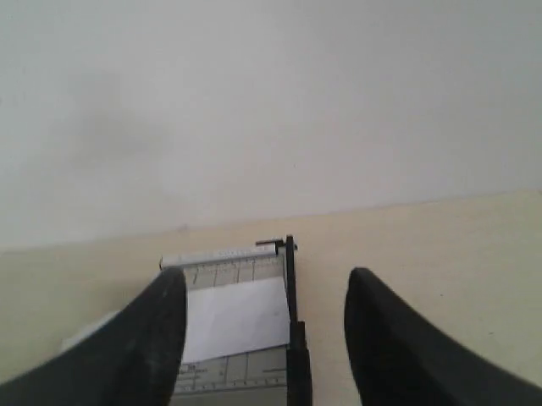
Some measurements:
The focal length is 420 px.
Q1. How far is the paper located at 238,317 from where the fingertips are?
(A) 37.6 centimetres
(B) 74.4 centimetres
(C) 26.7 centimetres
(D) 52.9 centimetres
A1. A

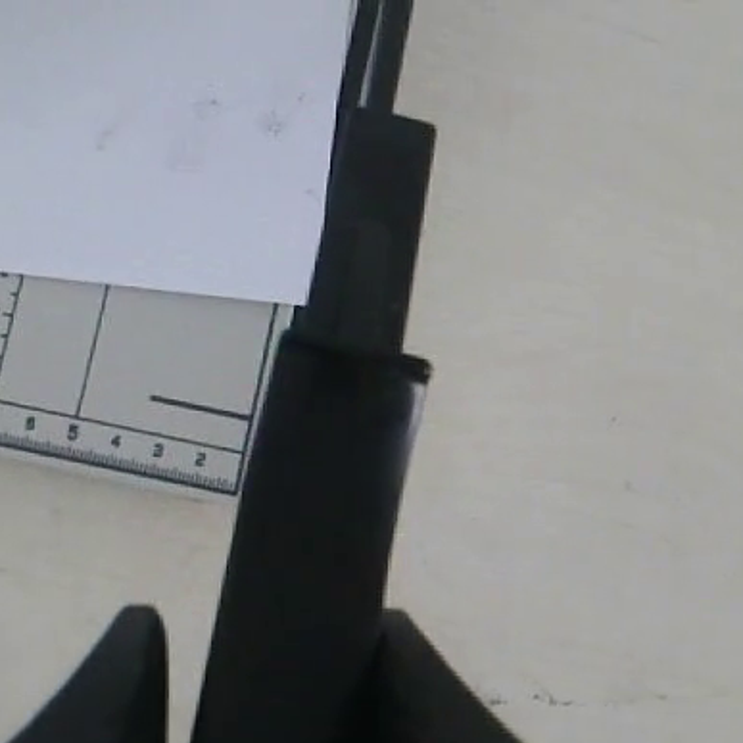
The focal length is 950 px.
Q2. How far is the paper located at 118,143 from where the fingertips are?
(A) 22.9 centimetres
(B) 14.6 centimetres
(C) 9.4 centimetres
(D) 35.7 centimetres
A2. B

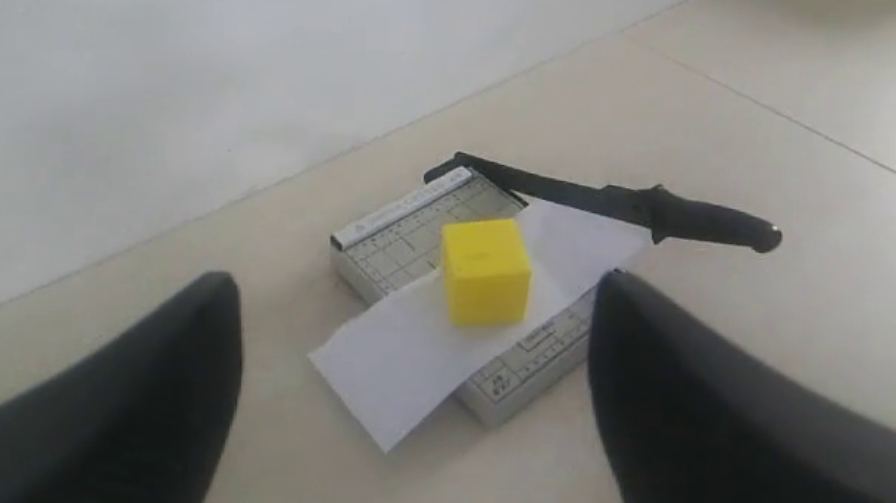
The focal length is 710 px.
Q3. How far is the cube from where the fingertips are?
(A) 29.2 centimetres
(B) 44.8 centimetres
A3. B

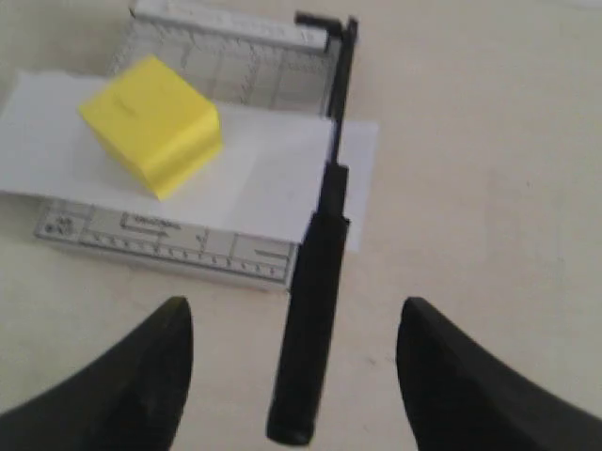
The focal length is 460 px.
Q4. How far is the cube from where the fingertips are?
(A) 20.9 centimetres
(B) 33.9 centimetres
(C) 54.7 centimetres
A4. A

